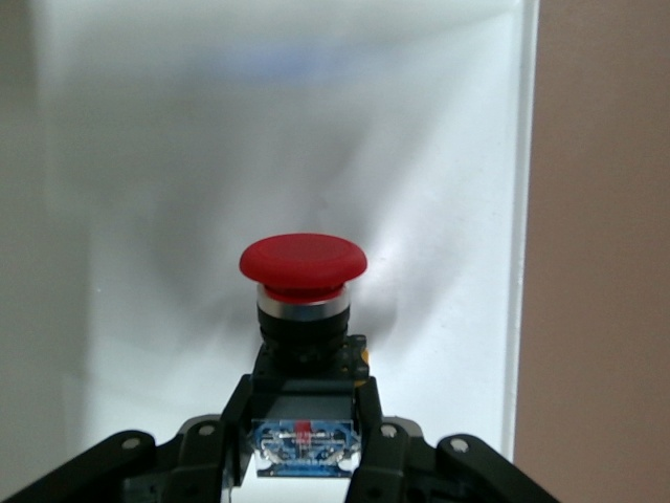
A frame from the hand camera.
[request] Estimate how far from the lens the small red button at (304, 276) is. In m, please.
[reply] ~0.125 m.
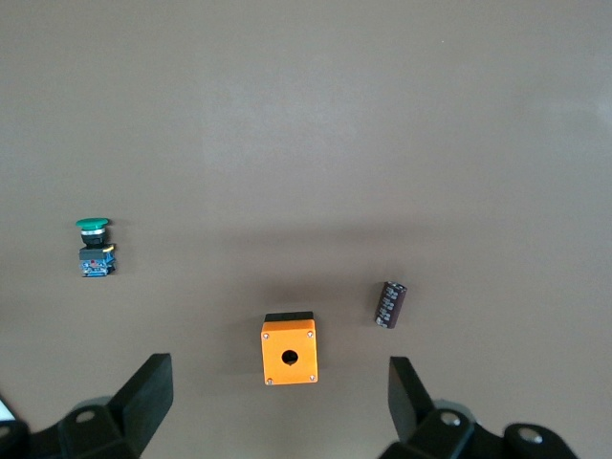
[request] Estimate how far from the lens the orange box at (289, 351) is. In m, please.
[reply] ~0.511 m.
